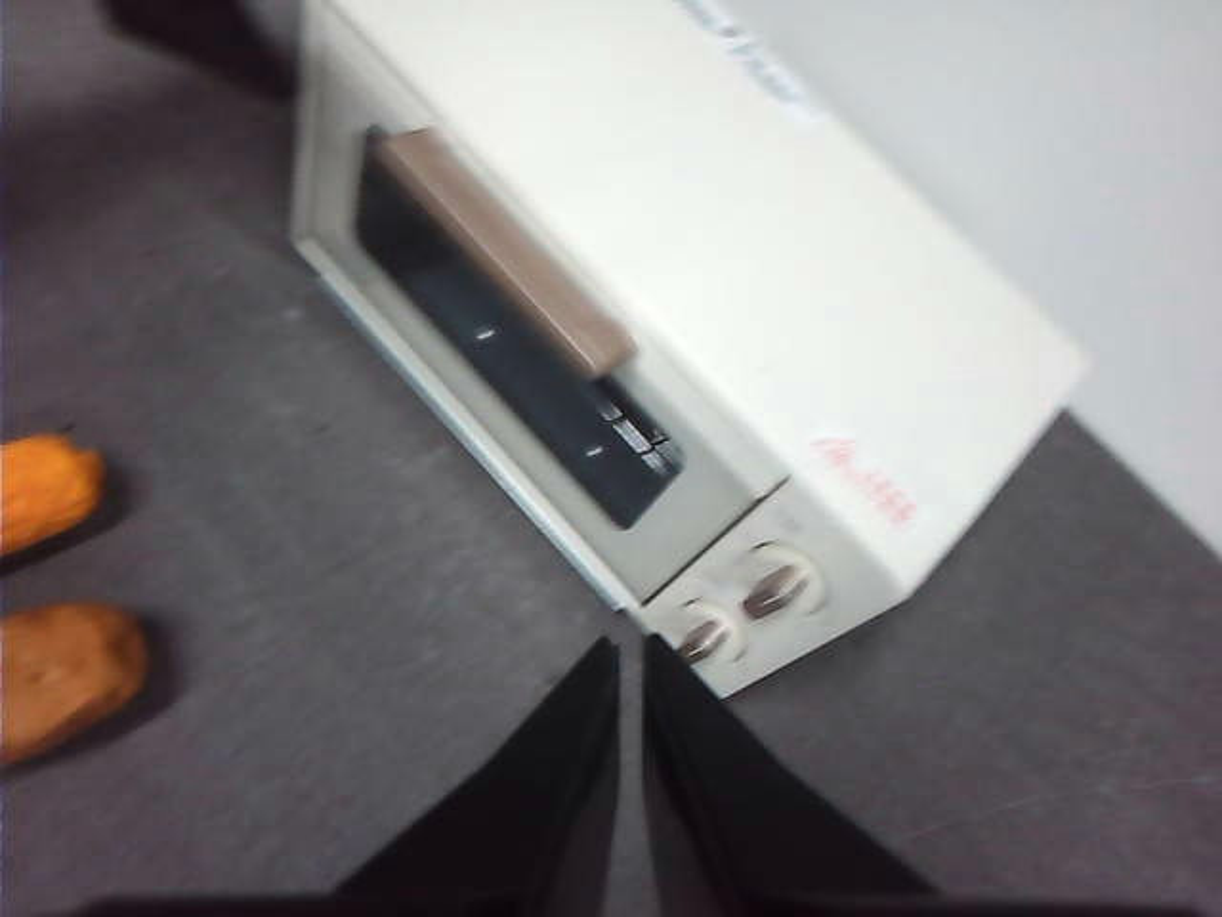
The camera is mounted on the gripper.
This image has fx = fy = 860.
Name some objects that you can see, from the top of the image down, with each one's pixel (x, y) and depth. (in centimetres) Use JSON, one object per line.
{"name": "white toaster oven", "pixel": [736, 371], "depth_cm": 34.6}
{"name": "brown potato", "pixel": [48, 484], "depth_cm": 39.2}
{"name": "brown potato", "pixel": [65, 667], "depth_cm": 34.9}

